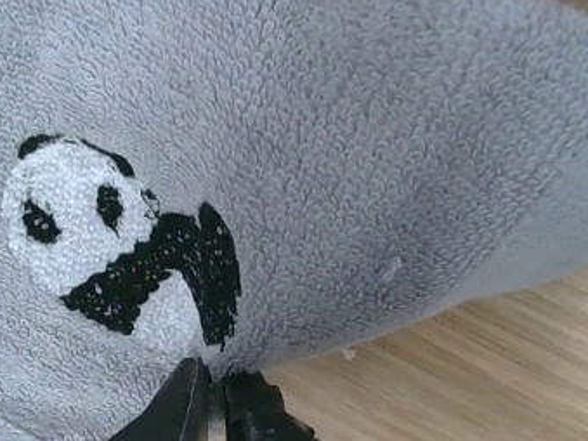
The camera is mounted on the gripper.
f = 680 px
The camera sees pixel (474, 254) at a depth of 12.1 cm.
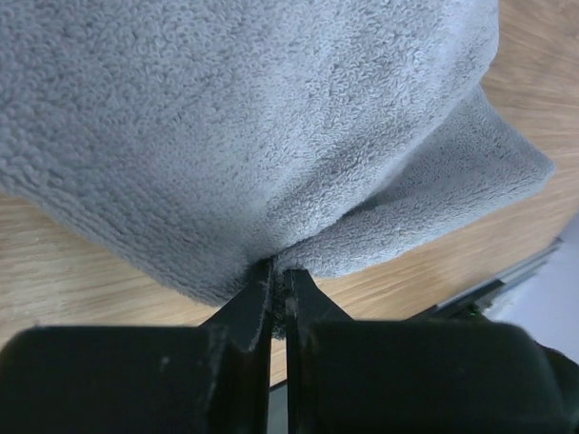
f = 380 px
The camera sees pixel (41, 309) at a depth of 10.9 cm.
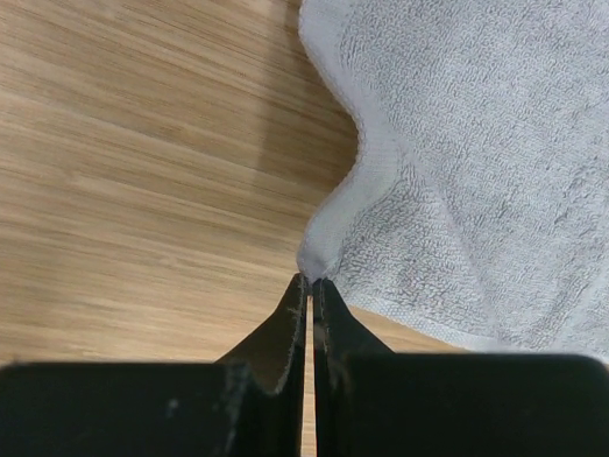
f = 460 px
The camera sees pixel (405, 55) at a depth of 14.7 cm.
